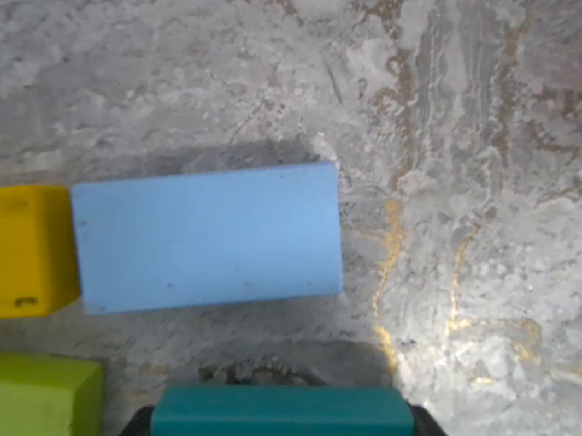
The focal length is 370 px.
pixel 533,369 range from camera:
101 millimeters
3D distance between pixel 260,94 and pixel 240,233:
36 millimeters
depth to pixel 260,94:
96 millimeters
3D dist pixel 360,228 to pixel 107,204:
62 millimeters
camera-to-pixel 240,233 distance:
84 millimeters
